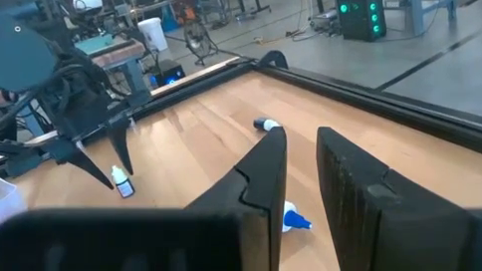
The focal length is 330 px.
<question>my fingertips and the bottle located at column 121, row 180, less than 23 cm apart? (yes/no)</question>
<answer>no</answer>
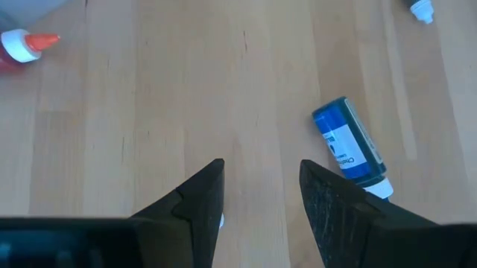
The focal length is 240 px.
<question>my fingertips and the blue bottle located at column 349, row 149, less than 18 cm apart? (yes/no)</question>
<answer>yes</answer>
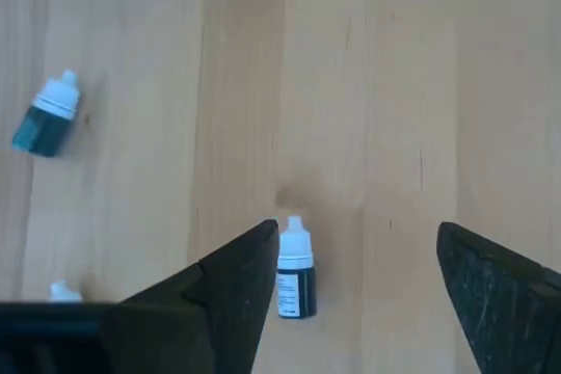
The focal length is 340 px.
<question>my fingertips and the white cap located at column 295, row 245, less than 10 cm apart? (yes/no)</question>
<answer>yes</answer>
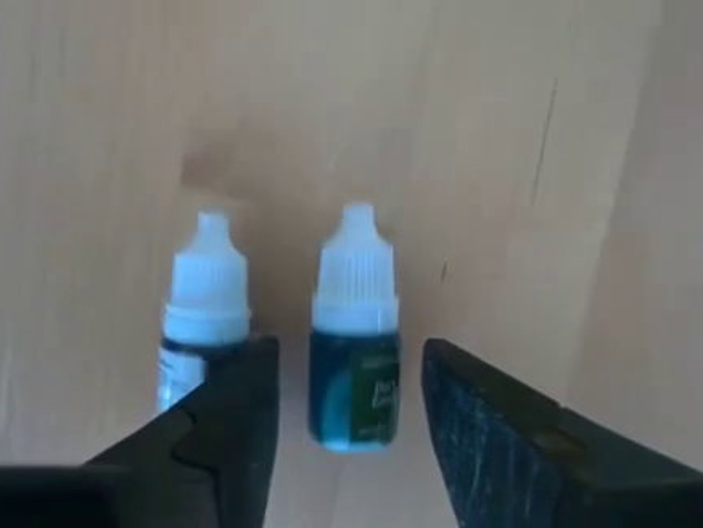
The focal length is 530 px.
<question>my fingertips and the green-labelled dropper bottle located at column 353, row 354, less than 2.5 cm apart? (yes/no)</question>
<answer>yes</answer>
